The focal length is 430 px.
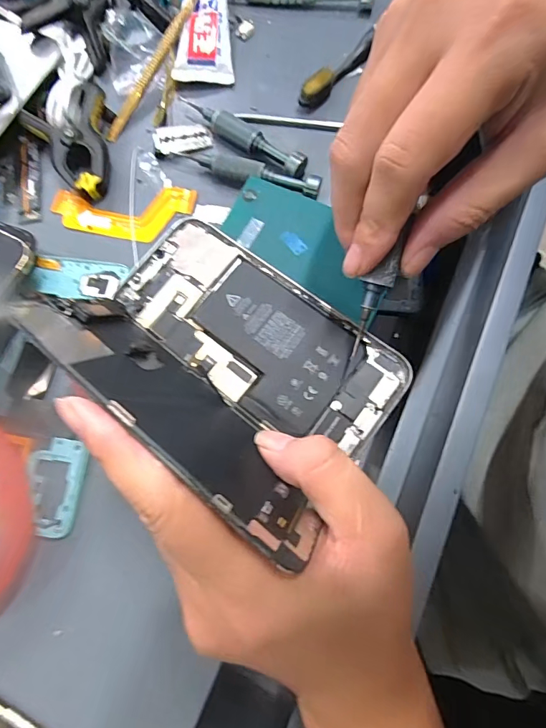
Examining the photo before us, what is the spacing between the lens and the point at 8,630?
219 mm

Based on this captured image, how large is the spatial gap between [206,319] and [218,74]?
200 millimetres

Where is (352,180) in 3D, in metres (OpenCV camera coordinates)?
(0.031, -0.075, 0.172)

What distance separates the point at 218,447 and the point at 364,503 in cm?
6.2

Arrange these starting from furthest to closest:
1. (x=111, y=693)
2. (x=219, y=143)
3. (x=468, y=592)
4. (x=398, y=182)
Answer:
(x=468, y=592) > (x=219, y=143) > (x=111, y=693) > (x=398, y=182)

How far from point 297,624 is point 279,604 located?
10 mm

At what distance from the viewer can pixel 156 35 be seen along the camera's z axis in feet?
1.01

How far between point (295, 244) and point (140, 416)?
0.14 meters

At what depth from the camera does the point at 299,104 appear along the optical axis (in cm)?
29.4

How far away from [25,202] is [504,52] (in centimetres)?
28.7

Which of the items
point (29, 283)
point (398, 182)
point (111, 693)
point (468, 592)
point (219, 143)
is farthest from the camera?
point (468, 592)

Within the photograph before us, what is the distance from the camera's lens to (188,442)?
6.92 inches

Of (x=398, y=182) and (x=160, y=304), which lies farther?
(x=160, y=304)

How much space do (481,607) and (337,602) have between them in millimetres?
319

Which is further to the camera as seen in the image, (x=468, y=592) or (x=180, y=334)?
(x=468, y=592)

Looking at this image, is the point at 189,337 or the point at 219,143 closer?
the point at 189,337

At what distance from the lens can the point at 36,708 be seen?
0.21 meters

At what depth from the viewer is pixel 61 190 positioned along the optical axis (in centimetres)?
27.9

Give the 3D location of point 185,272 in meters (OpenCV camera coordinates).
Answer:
(-0.052, -0.054, 0.243)

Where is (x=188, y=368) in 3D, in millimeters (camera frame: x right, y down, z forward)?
(-46, 2, 225)

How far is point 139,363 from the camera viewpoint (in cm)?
20.0

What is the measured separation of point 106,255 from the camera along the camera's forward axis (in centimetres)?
27.0

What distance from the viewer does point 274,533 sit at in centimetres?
16.0
